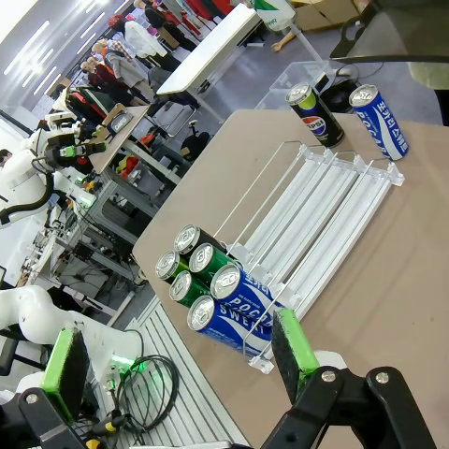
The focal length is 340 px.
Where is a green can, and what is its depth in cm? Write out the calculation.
Position in the image: (188, 289)
Edge pixels: (177, 303), (197, 280)
Apparent size = √((197 − 177)² + (303 − 280)²) = 30 px
Real size ≈ 4.6 cm
Distance = focal length × real size ÷ apparent size = 340 × 4.6 ÷ 30 = 52.1 cm
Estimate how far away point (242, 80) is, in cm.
360.0
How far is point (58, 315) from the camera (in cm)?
84.5
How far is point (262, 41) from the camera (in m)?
3.880
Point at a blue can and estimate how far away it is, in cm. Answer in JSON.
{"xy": [211, 318], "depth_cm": 43.6}
